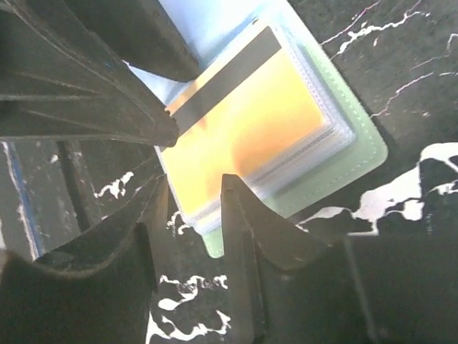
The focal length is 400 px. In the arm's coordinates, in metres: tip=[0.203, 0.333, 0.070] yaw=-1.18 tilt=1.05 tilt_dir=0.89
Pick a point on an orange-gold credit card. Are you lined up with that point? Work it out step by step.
Orange-gold credit card: pixel (248, 112)
Spot straight below the gripper: (256, 166)
Offset right in the image ~ 0.007 m
Offset up in the image ~ 0.024 m
Image right, in the arm's axes = (cos(yaw), sin(yaw)) = (cos(-1.18), sin(-1.18)) = (0.381, -0.925)
Image up, in the arm's axes = (-sin(yaw), cos(yaw)) = (0.925, 0.381)
Move = offset right * image right + offset up * image up = 0.007 * (0.381, -0.925) + 0.024 * (0.925, 0.381) = (0.025, 0.003) m
New position = tip + move = (0.203, 0.333) + (0.025, 0.003) = (0.228, 0.336) m
Length of the move = sqrt(0.025**2 + 0.003**2) = 0.025 m
Lined up (within 0.02 m)? 0.025 >= 0.02, so no
